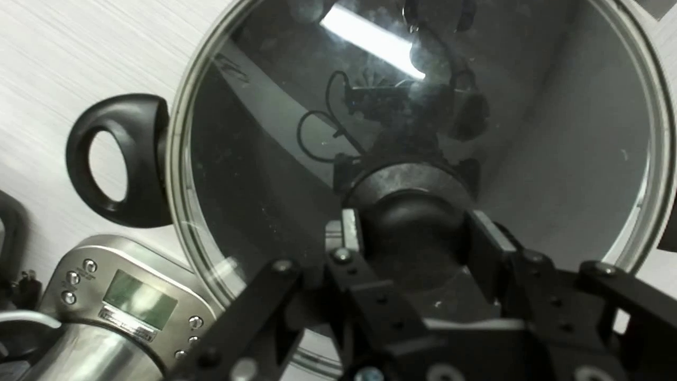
The pot handle located at (151,169) lies at roughly 22.3 centimeters from the camera.
The depth of the surface at (413,178) is 16.9 centimeters.
Measured from the camera, the closer of the surface at (643,83) and the surface at (559,296) is the surface at (559,296).
The pot handle located at (151,169) lies at a distance from the surface at (545,168) of about 21.5 centimeters.
The surface at (545,168) is at a depth of 20.0 centimeters.
The distance from the camera to the surface at (93,355) exceeds that to the surface at (548,334) by 26.5 centimeters.
